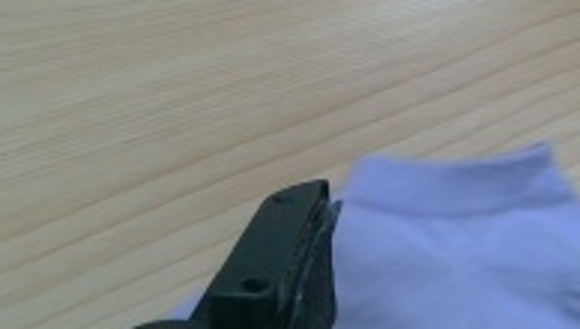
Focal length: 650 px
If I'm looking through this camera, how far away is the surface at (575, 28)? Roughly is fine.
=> Roughly 24cm
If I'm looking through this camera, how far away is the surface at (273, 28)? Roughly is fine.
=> Roughly 25cm
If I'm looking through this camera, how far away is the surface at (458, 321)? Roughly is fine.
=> Roughly 17cm
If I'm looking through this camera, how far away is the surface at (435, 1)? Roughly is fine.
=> Roughly 25cm
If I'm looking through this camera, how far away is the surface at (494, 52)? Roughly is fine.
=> Roughly 23cm
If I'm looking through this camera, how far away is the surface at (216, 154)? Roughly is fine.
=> Roughly 22cm
